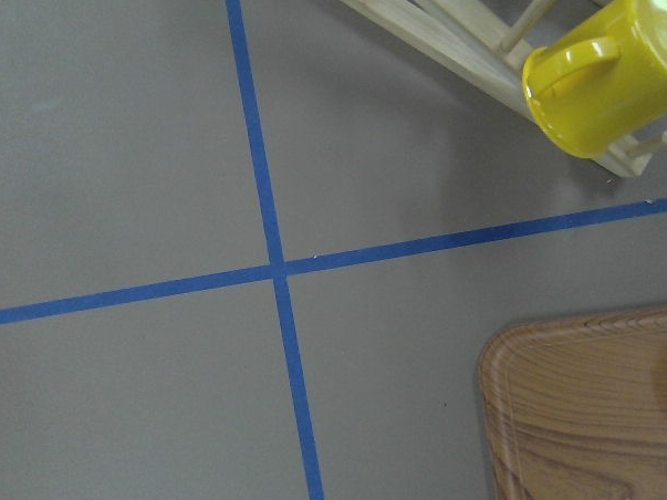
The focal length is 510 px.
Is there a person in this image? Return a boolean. False
Point to the yellow cup, then give the depth in cm. (604, 73), 26.4 cm
please estimate depth for point (537, 407)
[cm] 34.2 cm.
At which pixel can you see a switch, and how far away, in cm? No switch in view.
